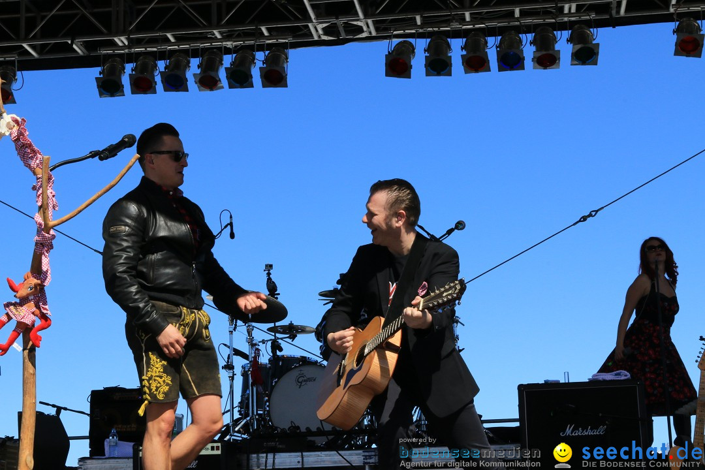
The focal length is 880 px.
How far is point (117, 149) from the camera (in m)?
3.930
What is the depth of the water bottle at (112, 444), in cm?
763.3
